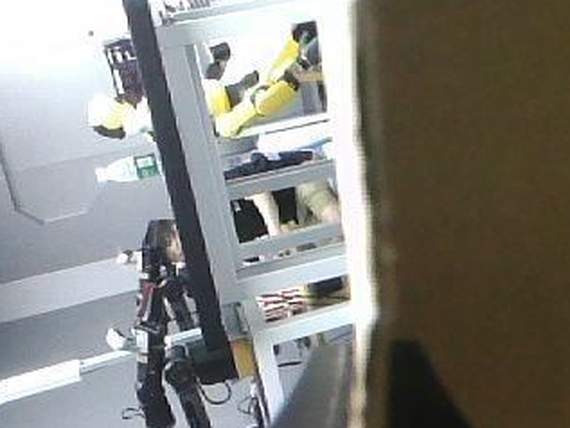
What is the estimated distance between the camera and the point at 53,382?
2.273 metres

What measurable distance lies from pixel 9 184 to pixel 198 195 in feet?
12.915

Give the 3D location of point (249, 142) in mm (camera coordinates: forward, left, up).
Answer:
(3521, 141, 282)

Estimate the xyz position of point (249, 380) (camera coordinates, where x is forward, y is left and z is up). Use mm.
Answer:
(2061, 80, -379)

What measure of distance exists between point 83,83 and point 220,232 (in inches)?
146.34

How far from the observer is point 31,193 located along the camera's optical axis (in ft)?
18.057

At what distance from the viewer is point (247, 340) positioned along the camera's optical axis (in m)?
1.969

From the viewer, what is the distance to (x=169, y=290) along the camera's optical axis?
2280 millimetres

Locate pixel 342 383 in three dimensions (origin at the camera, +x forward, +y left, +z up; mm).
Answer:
(103, -7, -20)

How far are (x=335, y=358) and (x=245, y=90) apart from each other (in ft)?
10.879

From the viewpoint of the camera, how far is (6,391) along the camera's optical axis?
2257mm

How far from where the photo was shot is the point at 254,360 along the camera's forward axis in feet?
6.528

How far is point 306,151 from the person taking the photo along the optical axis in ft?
11.592

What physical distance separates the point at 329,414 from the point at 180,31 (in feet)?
5.652

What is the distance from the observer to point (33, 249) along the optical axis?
563.8 centimetres

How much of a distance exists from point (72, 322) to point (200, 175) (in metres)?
3.949

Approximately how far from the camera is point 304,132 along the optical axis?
3524 millimetres

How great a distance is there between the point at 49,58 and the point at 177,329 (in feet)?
11.565
